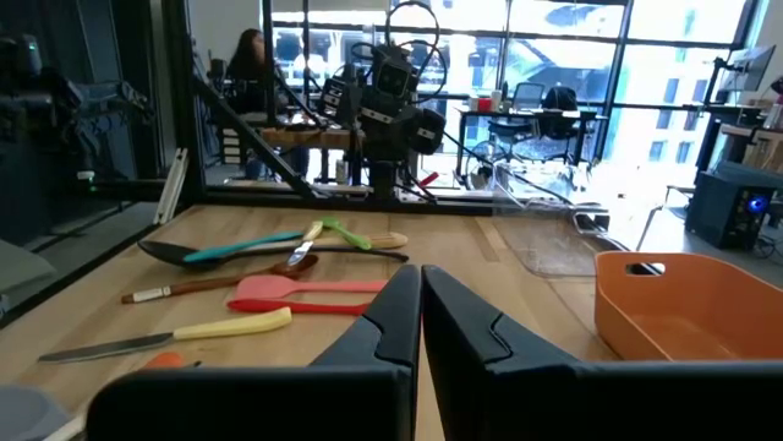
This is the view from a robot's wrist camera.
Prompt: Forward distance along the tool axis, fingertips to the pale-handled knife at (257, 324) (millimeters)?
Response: 237 mm more.

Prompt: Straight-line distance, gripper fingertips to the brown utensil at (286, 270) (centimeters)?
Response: Approximately 42.3 cm.

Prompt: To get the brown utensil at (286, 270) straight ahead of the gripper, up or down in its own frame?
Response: Move the gripper down.

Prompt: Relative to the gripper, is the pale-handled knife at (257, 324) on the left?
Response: Yes.

